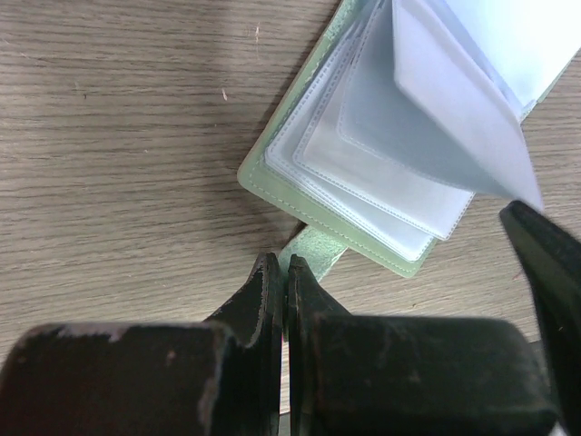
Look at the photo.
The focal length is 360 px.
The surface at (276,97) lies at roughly 12.8 centimetres from the camera.
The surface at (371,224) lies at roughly 15.7 centimetres from the camera.
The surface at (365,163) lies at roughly 14.0 centimetres from the camera.
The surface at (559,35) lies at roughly 15.5 centimetres from the camera.
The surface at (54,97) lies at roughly 10.6 centimetres from the camera.
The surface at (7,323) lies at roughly 13.0 centimetres from the camera.
